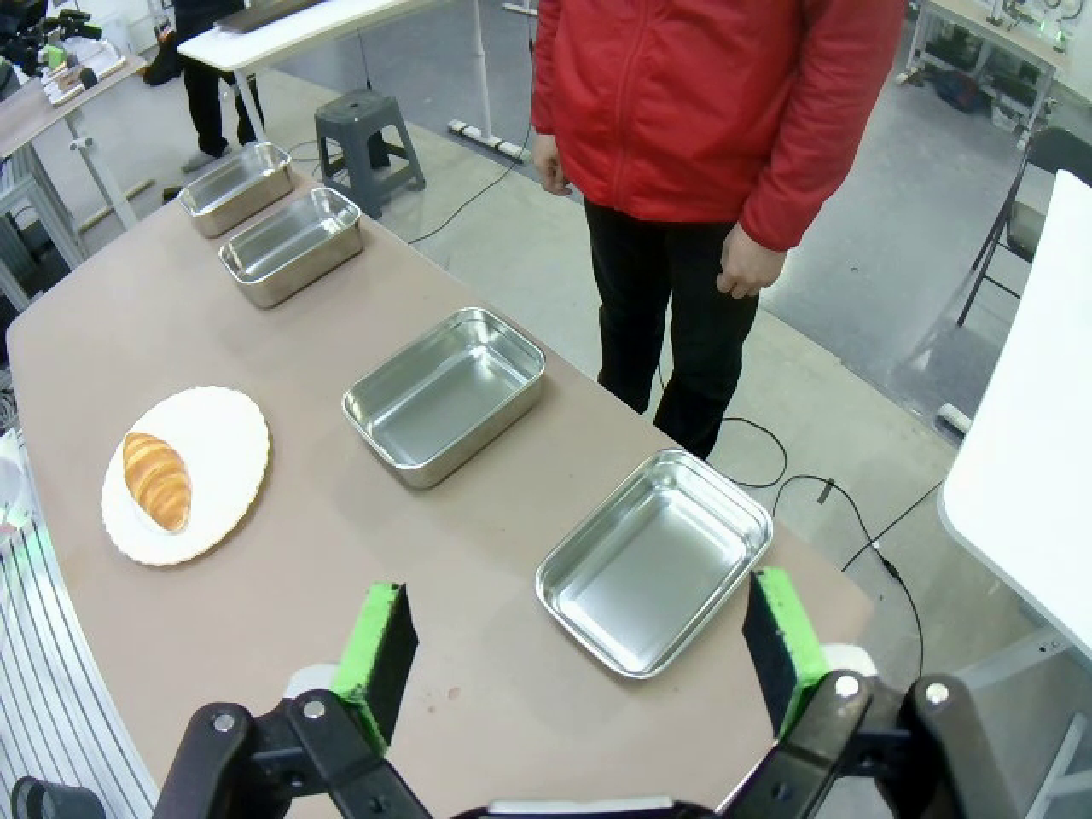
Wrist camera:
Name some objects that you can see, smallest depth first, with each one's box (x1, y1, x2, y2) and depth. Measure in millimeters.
1. white table: [9, 203, 870, 817], 462 mm
2. rectangular metal tray: [536, 450, 773, 679], 518 mm
3. white table: [938, 172, 1092, 816], 543 mm
4. croissant: [123, 432, 191, 532], 551 mm
5. white plate: [102, 387, 270, 566], 618 mm
6. rectangular metal tray: [343, 307, 544, 488], 638 mm
7. rectangular metal tray: [218, 188, 362, 307], 804 mm
8. rectangular metal tray: [177, 142, 293, 237], 911 mm
9. white table: [179, 0, 526, 160], 1380 mm
10. gray plastic stool: [316, 90, 427, 218], 1981 mm

